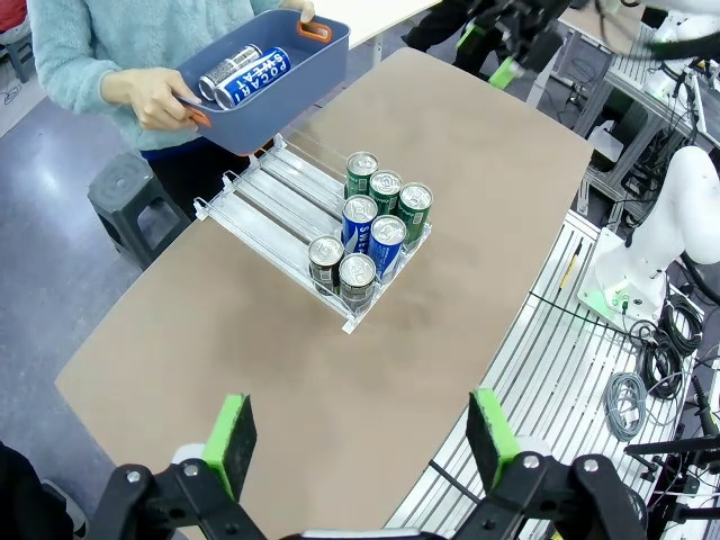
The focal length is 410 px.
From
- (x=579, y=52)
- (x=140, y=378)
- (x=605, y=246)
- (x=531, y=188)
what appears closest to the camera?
(x=140, y=378)

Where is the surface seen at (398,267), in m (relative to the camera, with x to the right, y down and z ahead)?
(0.064, -0.012, 0.699)

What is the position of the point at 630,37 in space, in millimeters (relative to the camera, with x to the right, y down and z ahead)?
(1200, -1056, 1297)

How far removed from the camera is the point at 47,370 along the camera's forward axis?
1374mm

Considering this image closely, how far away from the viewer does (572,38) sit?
250.2cm

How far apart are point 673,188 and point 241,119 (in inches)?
29.61

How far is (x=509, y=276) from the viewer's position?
722 mm

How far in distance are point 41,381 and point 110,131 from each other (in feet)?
4.898

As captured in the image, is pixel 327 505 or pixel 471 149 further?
pixel 471 149

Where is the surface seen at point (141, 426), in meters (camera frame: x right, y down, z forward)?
(-0.362, 0.251, 0.566)

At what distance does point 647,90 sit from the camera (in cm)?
130.8

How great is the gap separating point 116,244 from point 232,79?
140.2 cm

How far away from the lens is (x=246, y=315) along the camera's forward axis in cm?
66.4

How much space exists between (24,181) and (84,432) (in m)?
1.635

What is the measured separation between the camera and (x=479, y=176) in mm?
821

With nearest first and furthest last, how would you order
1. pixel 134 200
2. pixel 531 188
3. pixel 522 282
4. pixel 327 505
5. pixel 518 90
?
pixel 327 505 → pixel 522 282 → pixel 531 188 → pixel 134 200 → pixel 518 90

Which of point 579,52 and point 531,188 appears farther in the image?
point 579,52

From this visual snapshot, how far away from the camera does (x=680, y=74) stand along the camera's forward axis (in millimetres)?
1192

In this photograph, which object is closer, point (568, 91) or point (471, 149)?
point (471, 149)

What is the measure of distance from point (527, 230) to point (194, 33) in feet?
2.435

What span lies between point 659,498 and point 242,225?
1065mm

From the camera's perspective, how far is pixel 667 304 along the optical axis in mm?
834

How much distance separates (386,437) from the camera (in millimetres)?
591
